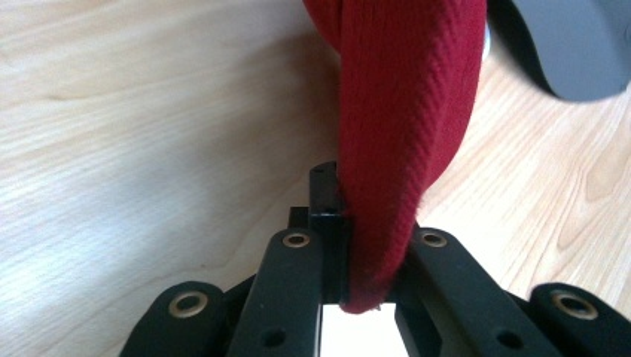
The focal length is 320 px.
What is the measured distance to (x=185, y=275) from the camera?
136mm

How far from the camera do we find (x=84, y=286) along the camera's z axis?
124 millimetres

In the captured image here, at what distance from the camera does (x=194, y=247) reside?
141 mm

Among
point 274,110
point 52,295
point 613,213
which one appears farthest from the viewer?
point 613,213

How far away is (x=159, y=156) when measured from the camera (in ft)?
0.503

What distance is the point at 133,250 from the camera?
13.4cm

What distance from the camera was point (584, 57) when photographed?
28.0cm

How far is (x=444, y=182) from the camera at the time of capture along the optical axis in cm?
20.0

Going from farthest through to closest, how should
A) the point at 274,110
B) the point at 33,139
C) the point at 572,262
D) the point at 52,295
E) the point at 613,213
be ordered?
the point at 613,213 → the point at 572,262 → the point at 274,110 → the point at 33,139 → the point at 52,295

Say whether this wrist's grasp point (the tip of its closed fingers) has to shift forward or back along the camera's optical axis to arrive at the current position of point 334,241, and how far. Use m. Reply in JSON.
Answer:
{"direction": "back", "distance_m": 0.030}

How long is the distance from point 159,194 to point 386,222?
11.2 centimetres

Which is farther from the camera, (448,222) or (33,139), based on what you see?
(448,222)

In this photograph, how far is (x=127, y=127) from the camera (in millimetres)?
154

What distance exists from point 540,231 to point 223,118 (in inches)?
8.22

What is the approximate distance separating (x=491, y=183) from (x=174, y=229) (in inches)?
7.56

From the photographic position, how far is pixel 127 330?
0.122 m

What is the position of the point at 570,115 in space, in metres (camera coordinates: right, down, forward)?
(0.217, -0.054, 0.273)

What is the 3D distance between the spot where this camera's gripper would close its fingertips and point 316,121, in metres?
0.087

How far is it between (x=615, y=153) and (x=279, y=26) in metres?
0.293

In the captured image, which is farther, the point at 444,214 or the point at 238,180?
the point at 444,214

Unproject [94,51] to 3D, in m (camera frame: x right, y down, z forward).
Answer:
(-0.114, -0.066, 0.165)

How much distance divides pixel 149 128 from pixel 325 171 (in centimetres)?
9.9

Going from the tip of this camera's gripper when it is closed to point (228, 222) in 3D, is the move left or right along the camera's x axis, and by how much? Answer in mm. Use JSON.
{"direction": "left", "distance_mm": 50}

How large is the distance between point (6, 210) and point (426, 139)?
0.518 feet

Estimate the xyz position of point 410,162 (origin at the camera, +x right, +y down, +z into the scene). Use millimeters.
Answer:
(20, -3, 68)

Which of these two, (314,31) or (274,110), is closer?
(274,110)

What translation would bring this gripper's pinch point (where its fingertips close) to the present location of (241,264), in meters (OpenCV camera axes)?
(-0.043, 0.031, 0.031)
